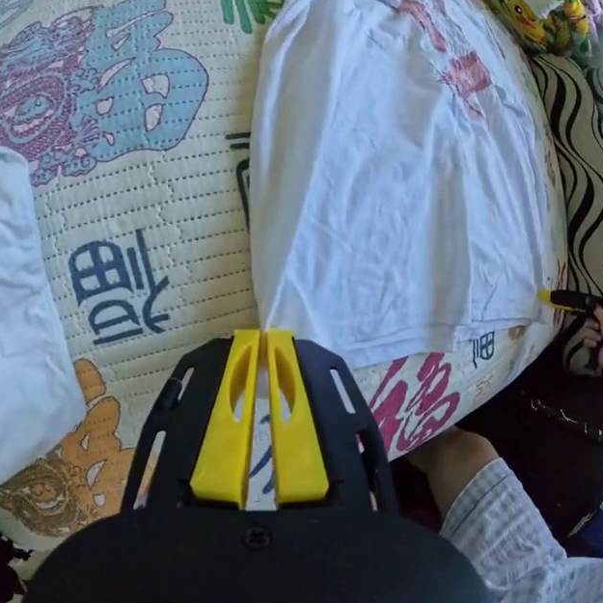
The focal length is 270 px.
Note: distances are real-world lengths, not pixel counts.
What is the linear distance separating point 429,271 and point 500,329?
183 mm

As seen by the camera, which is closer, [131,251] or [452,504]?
[131,251]

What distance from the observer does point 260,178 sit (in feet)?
0.496

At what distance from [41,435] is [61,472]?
7.3 centimetres

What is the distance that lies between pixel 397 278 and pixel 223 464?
0.192 metres

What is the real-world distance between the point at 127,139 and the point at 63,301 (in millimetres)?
102

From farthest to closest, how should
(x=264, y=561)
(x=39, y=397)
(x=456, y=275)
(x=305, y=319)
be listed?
1. (x=456, y=275)
2. (x=305, y=319)
3. (x=39, y=397)
4. (x=264, y=561)

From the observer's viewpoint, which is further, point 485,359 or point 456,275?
point 485,359

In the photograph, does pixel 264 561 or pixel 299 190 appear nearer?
pixel 264 561

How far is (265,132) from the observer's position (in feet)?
0.488

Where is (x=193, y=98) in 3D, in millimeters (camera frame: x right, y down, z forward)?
(-61, -126, 132)

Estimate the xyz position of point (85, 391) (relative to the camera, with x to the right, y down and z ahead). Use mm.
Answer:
(-136, 55, 130)

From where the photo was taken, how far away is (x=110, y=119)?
11.2cm

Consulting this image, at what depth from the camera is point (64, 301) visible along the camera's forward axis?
4.62 inches

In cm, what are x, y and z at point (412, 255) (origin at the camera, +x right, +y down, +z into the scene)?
(9.3, -3.9, 21.9)

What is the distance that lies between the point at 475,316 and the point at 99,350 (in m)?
0.350

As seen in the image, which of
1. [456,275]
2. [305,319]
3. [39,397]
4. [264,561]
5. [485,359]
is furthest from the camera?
[485,359]

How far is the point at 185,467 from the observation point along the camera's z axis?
0.057 meters

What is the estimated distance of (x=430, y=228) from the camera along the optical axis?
0.742 ft

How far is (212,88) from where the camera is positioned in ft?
0.444

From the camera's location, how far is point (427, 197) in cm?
21.9

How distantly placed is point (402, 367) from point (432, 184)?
167mm

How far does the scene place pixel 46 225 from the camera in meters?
0.106
